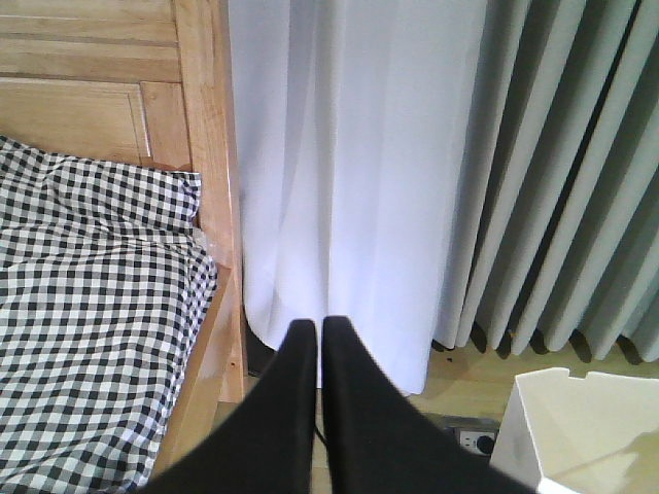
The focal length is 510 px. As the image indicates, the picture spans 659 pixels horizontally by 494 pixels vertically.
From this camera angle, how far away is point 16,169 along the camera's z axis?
790 mm

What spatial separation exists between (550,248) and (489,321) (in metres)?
0.278

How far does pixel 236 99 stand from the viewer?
89.2cm

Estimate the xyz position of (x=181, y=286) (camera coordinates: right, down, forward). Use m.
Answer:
(-0.191, 0.086, 0.717)

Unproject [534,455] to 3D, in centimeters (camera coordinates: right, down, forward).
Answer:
(25.8, 27.5, 61.4)

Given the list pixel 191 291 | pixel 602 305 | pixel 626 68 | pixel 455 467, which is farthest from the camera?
pixel 602 305

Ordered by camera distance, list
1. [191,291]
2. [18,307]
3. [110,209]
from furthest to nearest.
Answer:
[110,209] → [191,291] → [18,307]

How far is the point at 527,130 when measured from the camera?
0.983m

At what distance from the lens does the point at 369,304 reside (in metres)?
1.054

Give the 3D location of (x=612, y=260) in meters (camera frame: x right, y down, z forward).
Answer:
(0.702, 0.085, 1.230)

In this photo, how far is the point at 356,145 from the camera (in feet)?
2.909

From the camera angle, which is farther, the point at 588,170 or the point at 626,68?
the point at 588,170

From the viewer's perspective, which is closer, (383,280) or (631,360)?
(383,280)

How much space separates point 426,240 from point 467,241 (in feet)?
0.595

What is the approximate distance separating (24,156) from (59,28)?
21.2 centimetres

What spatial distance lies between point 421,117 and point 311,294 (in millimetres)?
404

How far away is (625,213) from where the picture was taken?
1097 millimetres

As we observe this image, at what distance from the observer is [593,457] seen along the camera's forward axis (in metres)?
0.786

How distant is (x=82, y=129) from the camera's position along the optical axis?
2.718 feet

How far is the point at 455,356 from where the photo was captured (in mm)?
1346

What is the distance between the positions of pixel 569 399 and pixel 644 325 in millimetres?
747

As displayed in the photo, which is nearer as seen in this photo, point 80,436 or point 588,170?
point 80,436

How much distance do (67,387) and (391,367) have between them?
719 mm
